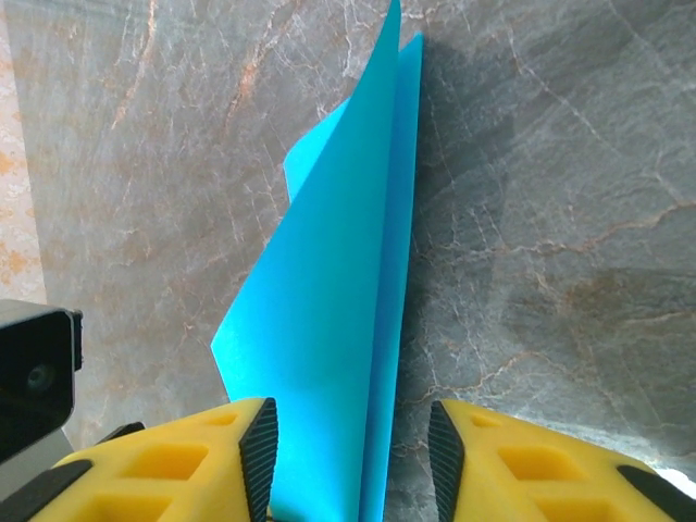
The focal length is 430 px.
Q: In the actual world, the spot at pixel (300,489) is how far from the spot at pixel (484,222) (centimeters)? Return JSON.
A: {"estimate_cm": 10.4}
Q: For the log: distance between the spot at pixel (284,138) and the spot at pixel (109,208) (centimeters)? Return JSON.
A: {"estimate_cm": 23.6}
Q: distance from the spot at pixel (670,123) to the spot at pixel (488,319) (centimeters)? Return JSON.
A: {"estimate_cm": 6.1}
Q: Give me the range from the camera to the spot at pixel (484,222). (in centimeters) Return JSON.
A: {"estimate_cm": 11.5}
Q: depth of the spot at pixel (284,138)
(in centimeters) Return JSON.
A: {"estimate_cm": 17.1}
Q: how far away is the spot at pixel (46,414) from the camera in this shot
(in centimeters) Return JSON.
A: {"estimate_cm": 13.8}
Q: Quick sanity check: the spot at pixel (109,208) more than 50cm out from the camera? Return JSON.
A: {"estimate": false}
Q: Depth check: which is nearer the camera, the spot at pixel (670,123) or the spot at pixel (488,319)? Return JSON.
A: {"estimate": "spot at pixel (670,123)"}
